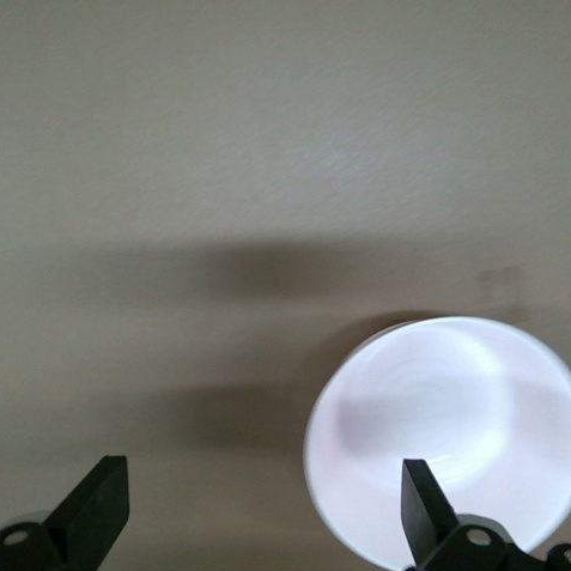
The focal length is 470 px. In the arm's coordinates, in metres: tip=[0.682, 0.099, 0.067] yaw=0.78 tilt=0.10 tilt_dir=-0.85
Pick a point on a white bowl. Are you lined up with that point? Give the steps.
White bowl: at (468, 395)
Going straight down, the gripper lands at: (276, 386)
Gap right in the image: about 0.100 m
Gap up in the image: about -0.006 m
Image right, in the arm's axes = (cos(yaw), sin(yaw)) = (cos(0.78), sin(0.78)) = (0.711, 0.703)
Image up, in the arm's axes = (-sin(yaw), cos(yaw)) = (-0.703, 0.711)
Move = gap right * image right + gap up * image up = 0.100 * (0.711, 0.703) + (-0.006) * (-0.703, 0.711) = (0.075, 0.066) m
New position = tip + move = (0.682, 0.099) + (0.075, 0.066) = (0.757, 0.165) m
Distance to move = sqrt(0.075^2 + 0.066^2) = 0.100 m
Lined up (within 0.02 m)? 0.100 >= 0.02, so no
